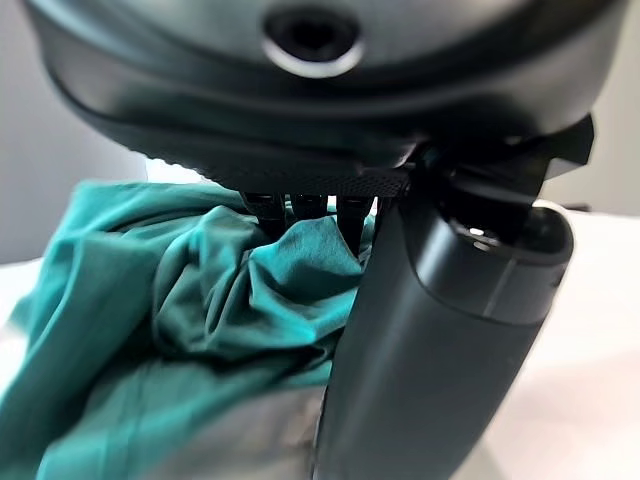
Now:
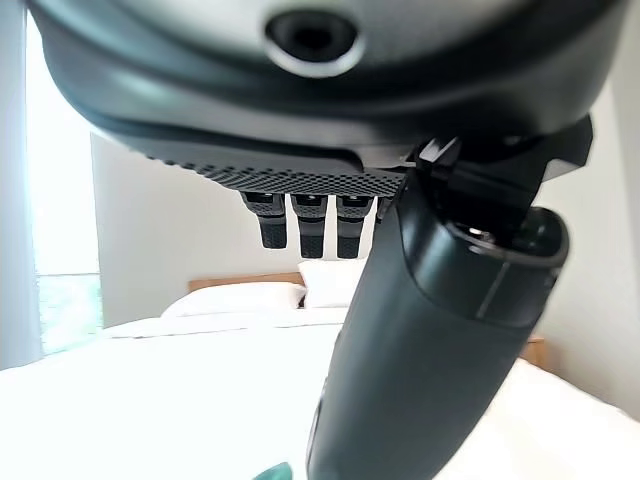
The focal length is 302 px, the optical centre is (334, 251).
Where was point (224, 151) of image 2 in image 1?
on the gripper
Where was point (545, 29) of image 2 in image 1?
on the gripper
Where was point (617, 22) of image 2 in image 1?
on the gripper
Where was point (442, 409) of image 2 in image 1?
on the gripper
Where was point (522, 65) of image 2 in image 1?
on the gripper
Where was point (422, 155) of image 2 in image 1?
on the gripper
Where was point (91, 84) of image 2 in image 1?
on the gripper
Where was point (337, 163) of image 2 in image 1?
on the gripper
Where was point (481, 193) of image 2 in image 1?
on the gripper
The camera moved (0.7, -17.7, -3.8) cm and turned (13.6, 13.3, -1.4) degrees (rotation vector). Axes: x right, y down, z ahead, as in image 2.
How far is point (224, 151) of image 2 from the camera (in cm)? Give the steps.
In image 1: it moves with the camera, so can't triangulate
Estimated depth ≈ 6.0 cm
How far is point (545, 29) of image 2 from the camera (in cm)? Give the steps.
In image 1: it moves with the camera, so can't triangulate
Estimated depth ≈ 3.8 cm
